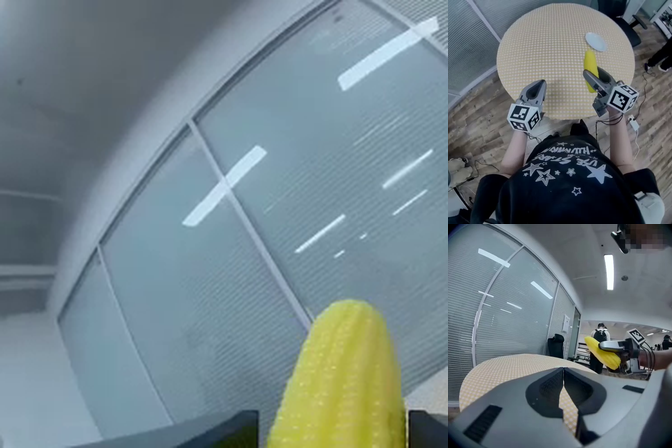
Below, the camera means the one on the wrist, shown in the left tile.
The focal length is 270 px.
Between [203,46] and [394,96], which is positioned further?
[203,46]

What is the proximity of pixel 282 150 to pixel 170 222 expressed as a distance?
721 millimetres

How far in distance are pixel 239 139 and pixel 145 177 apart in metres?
0.70

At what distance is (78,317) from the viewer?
7.323 feet

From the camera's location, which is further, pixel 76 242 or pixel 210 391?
pixel 76 242

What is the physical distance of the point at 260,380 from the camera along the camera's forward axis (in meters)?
1.06

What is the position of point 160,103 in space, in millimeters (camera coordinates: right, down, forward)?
(-431, -760, 1828)

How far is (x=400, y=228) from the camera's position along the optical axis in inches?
31.95

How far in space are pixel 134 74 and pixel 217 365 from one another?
77.55 inches

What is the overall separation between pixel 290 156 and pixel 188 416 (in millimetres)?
1419

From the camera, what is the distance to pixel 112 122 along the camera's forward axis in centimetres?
212.4

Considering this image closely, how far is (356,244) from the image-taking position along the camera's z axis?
904mm

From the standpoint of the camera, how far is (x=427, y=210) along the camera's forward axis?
0.76m

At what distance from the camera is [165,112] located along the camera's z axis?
5.803 feet

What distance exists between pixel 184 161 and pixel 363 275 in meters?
1.12

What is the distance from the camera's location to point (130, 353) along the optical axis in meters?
1.70

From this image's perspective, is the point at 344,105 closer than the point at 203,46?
Yes

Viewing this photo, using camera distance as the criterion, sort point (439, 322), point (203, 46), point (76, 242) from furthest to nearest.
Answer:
point (76, 242)
point (203, 46)
point (439, 322)

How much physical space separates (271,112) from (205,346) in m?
1.14

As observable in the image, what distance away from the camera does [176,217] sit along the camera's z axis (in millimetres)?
1541

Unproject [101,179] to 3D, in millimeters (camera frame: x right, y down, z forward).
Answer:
(-906, -337, 2148)

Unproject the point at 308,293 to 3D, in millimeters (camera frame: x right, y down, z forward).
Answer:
(312, 264, 993)

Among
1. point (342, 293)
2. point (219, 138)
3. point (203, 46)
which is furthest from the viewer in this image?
point (203, 46)
